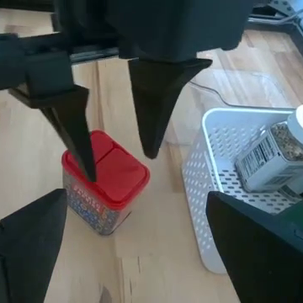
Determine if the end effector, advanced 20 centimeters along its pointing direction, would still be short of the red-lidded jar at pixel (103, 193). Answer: No.
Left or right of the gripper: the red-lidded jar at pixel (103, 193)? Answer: Left, that's it.
